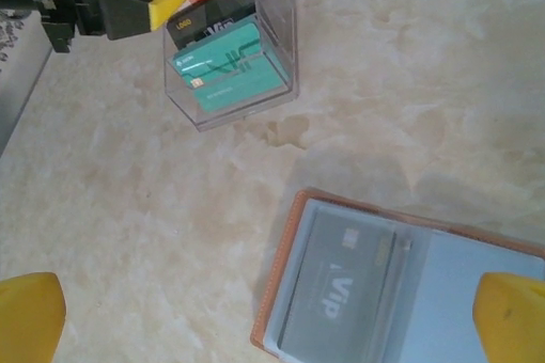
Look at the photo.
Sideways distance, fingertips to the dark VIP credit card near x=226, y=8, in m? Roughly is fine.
Something like 0.03m to the left.
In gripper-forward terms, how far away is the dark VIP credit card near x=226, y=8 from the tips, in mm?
The dark VIP credit card near x=226, y=8: 278mm.
